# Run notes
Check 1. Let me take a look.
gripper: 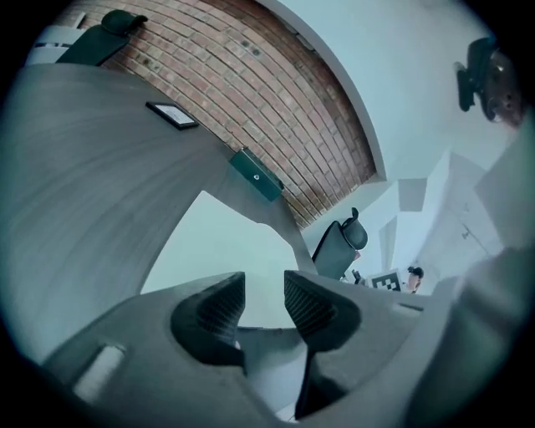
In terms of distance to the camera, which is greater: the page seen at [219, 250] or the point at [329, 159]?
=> the point at [329, 159]
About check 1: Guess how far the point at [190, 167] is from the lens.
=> 0.256 metres
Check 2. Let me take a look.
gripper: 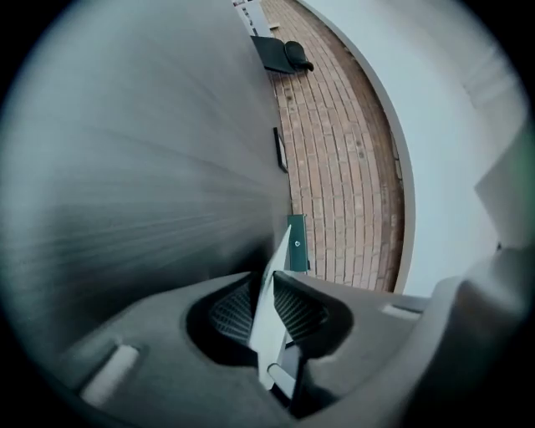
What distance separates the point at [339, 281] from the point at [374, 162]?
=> 0.763 metres
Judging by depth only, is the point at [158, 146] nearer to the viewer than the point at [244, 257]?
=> yes
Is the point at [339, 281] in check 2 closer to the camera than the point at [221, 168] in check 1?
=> no
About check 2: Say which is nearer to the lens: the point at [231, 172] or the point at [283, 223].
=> the point at [231, 172]
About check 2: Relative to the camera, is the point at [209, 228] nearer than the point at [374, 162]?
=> yes
